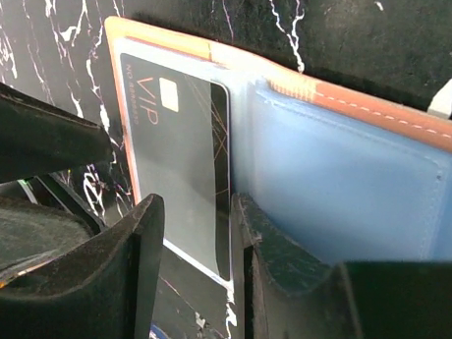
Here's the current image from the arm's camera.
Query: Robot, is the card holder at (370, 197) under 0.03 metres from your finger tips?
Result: No.
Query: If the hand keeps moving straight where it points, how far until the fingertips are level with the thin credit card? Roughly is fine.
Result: Approx. 0.02 metres.
